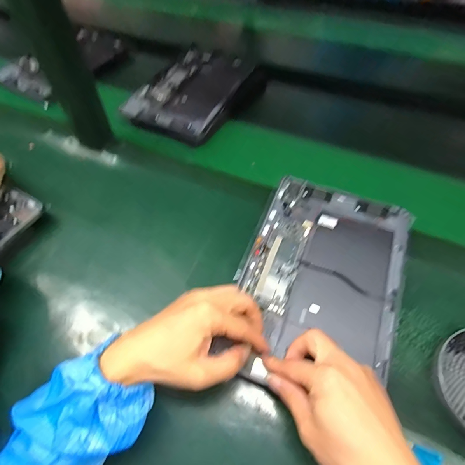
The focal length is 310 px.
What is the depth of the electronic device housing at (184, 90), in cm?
59.0
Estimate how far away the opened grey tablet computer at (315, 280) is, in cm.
34.8
